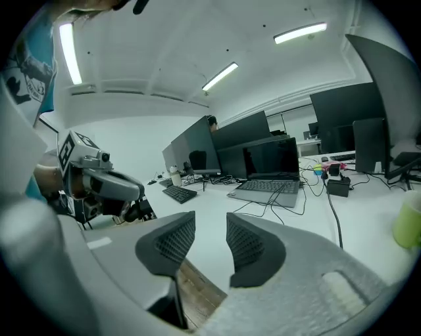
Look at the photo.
- Which is further off, pixel (x=257, y=245) or the laptop at (x=267, y=187)? Reply in plain English.
- The laptop at (x=267, y=187) is further.
- In terms of distance to the camera, which is greater: pixel (x=187, y=192) or pixel (x=149, y=122)? Reply in plain English.
- The more distant is pixel (x=149, y=122).
- Pixel (x=175, y=255): less than 16 cm from camera?
- yes
- What depth does the camera see pixel (x=198, y=181) at? Reply in plain English.
- It's 92.7 cm away.
- which of pixel (x=288, y=106) and pixel (x=198, y=105) does the camera see from farther away
Reply in plain English.
- I'd go with pixel (x=198, y=105).
- distance the laptop at (x=267, y=187) and pixel (x=175, y=255)
Reply in plain English.
- Roughly 49.3 cm.
